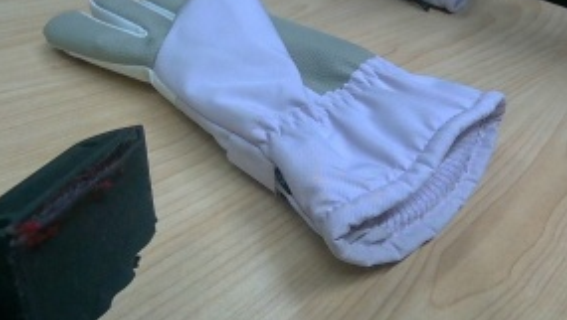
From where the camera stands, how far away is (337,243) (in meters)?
0.135

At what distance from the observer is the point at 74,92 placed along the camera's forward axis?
231 millimetres

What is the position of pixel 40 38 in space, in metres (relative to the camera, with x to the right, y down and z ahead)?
(-0.149, -0.075, 0.275)

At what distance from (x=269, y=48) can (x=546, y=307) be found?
14.9cm

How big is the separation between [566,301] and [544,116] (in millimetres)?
128

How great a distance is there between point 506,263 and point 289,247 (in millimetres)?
82

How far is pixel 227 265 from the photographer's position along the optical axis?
15.4cm

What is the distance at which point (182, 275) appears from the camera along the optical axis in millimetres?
151

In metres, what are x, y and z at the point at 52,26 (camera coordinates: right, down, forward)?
(-0.130, -0.076, 0.250)

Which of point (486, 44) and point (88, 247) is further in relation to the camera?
point (486, 44)

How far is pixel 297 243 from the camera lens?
0.532ft

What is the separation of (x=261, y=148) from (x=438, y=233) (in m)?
0.077

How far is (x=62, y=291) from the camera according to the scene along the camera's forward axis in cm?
6.7

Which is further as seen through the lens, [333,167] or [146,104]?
[146,104]

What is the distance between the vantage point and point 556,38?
1.066ft

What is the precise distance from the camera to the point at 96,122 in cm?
21.3

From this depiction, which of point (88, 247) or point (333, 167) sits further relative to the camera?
point (333, 167)

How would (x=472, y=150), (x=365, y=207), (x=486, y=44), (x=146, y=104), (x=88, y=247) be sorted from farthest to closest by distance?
(x=486, y=44)
(x=146, y=104)
(x=472, y=150)
(x=365, y=207)
(x=88, y=247)

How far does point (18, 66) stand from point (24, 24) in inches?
2.24

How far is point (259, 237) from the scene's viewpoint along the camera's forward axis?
0.164 m

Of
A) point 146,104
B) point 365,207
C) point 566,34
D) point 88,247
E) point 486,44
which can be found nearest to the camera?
point 88,247

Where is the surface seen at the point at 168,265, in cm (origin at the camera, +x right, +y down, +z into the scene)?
(-3.9, 3.5, 15.3)

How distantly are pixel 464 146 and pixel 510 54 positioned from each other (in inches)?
6.80
